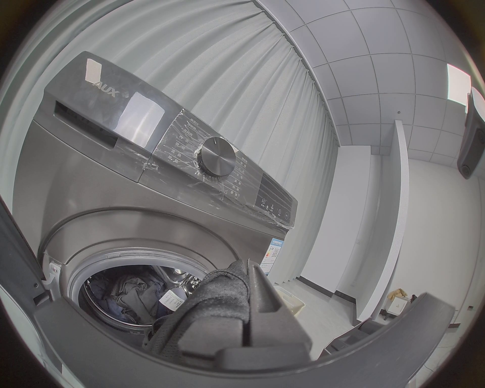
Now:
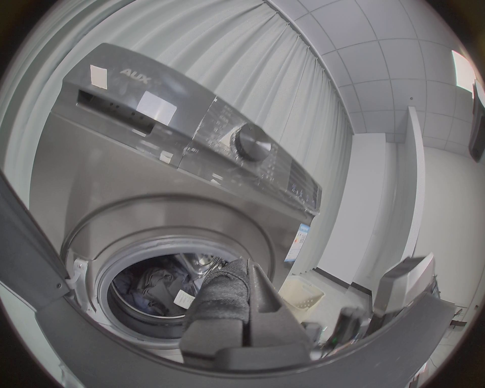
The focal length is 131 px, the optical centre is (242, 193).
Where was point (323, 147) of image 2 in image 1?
[308, 159]
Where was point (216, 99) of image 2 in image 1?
[182, 112]
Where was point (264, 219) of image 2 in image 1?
[230, 234]
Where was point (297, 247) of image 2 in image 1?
[269, 261]
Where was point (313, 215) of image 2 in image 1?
[287, 229]
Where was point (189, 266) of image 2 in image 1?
[164, 274]
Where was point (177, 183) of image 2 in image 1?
[138, 198]
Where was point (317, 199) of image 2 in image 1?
[292, 213]
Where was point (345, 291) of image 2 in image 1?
[329, 300]
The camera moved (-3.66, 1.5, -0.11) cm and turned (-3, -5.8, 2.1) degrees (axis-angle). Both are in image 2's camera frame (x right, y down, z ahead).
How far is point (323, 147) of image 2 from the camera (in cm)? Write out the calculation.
Same point in image 1: (308, 159)
Lens distortion: too large to triangulate
Estimated depth ~ 133.9 cm
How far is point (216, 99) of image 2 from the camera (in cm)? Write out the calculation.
Same point in image 1: (182, 112)
Lens distortion: too large to triangulate
Estimated depth ~ 16.1 cm
